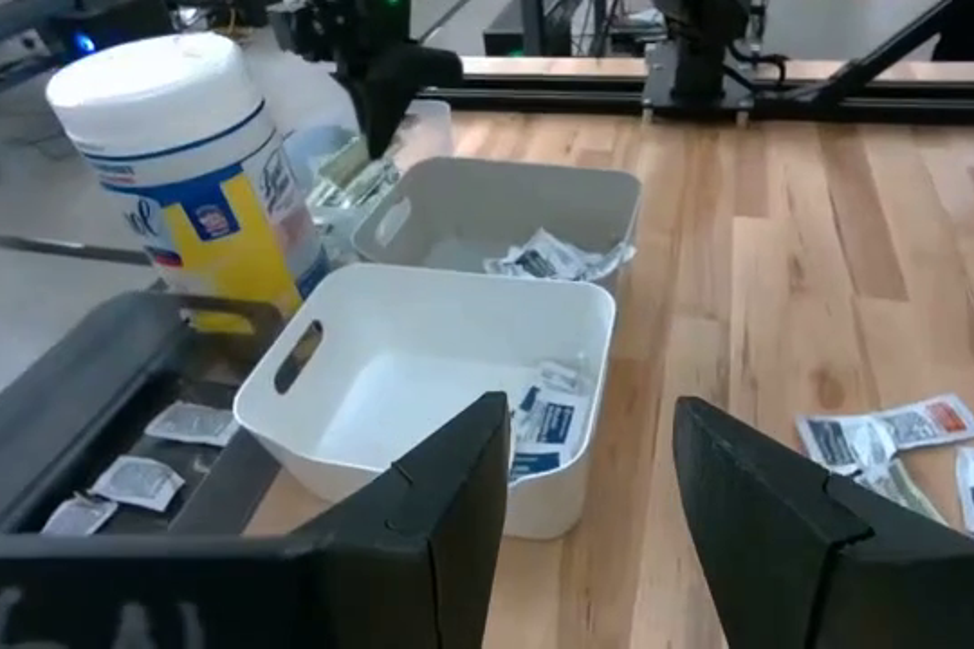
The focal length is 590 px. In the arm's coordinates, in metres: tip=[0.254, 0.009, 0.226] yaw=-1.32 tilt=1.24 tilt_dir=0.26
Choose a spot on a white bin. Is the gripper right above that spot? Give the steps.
White bin: at (433, 377)
Going straight down, the gripper lands: below the picture
Gap right in the picture ≈ -0.100 m
Gap up in the picture ≈ 0.230 m
Picture right, in the arm's axes = (cos(yaw), sin(yaw)) = (cos(-1.32), sin(-1.32)) = (0.248, -0.969)
Picture up, in the arm's axes = (-sin(yaw), cos(yaw)) = (0.969, 0.248)
Move = gap right * picture right + gap up * picture up = -0.100 * (0.248, -0.969) + 0.230 * (0.969, 0.248) = (0.198, 0.154) m
Target = tip + move = (0.254, 0.009) + (0.198, 0.154) = (0.452, 0.163) m
Distance to move = sqrt(0.198^2 + 0.154^2) = 0.251 m
Lined up (within 0.02 m)? 0.251 >= 0.02, so no
